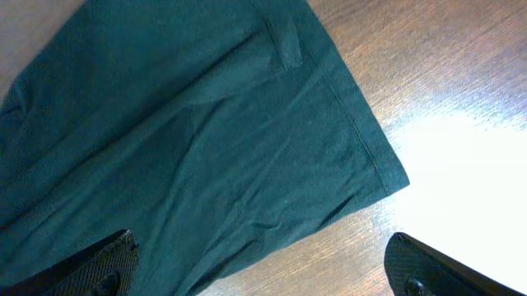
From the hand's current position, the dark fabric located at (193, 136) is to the left.
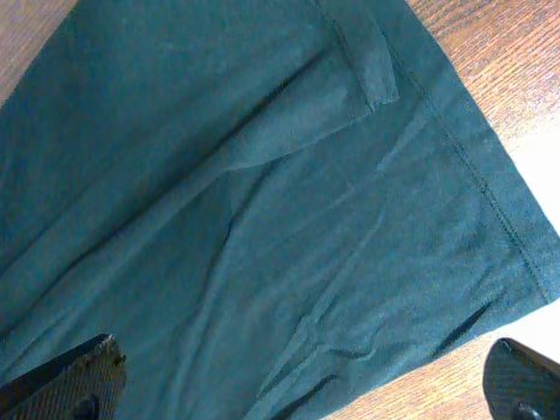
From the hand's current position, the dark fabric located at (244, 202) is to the left.
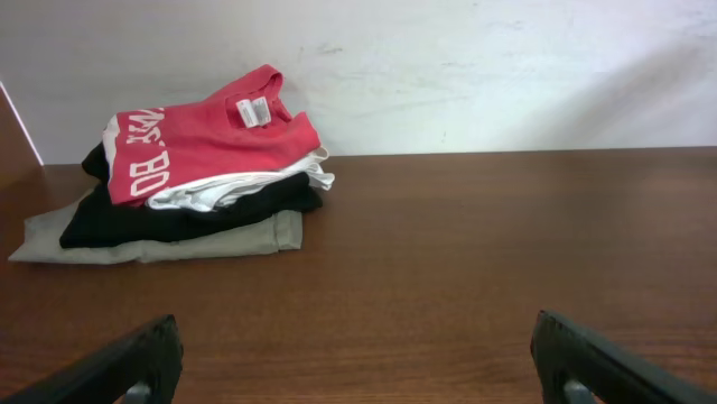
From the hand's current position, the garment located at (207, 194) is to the left.
